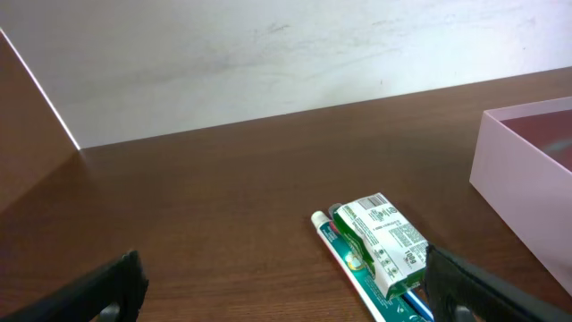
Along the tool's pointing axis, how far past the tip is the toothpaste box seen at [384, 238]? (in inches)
approximately 4.8 in
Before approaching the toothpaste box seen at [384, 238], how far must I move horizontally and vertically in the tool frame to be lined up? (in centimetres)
right by 8.3 cm; down by 9.4 cm
